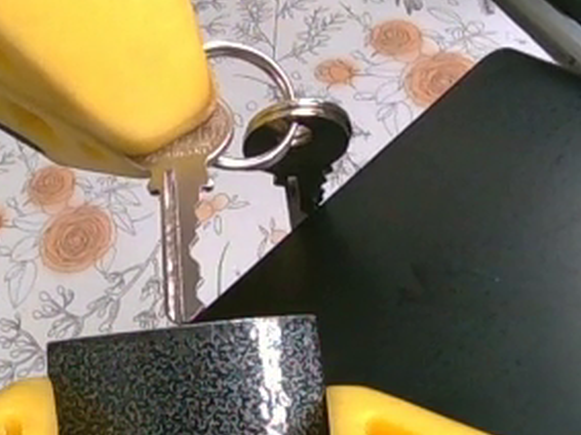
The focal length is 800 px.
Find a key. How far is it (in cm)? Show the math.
Pixel: (323, 144)
Edges: (271, 173), (350, 122)
Apparent size = sqrt((350 - 271)**2 + (173 - 122)**2) = 94 px
True size ~ 1.5 cm
Depth = focal length * true size / apparent size = 800 * 1.5 / 94 = 12.8 cm
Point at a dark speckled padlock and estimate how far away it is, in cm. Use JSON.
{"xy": [196, 427], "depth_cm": 8.4}
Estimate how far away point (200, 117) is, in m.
0.114
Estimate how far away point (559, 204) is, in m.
0.121
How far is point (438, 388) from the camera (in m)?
0.108
